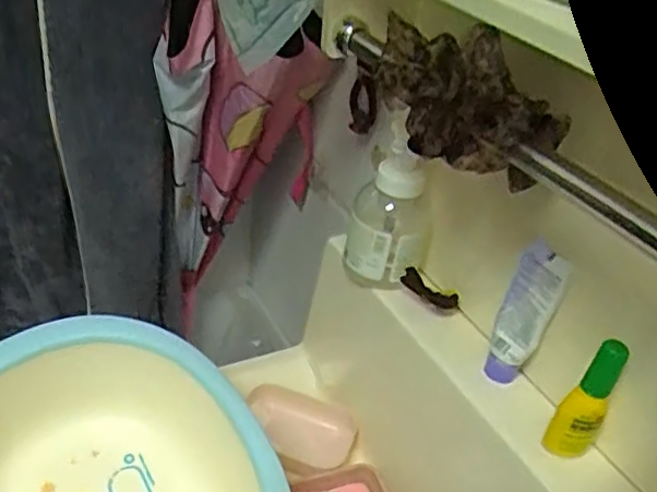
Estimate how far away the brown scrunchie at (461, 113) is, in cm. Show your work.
Edges: (380, 60), (566, 136)
Physical size ≈ 12.5 cm
Size in pixels = sqrt((566 - 380)^2 + (136 - 60)^2) = 201 px
Focal length ≈ 690 px
Distance from the camera = focal length * physical size / size in pixels = 690 * 12.5 / 201 = 42.9 cm
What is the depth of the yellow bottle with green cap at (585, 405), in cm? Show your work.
Edges: (619, 340), (558, 456)
Physical size ≈ 8.9 cm
Size in pixels = sqrt((619 - 558)^2 + (456 - 340)^2) = 131 px
Distance from the camera = focal length * physical size / size in pixels = 690 * 8.9 / 131 = 46.9 cm
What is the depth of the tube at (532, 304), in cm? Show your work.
Edges: (550, 248), (494, 382)
Physical size ≈ 11.2 cm
Size in pixels = sqrt((550 - 494)^2 + (382 - 248)^2) = 145 px
Distance from the camera = focal length * physical size / size in pixels = 690 * 11.2 / 145 = 53.3 cm
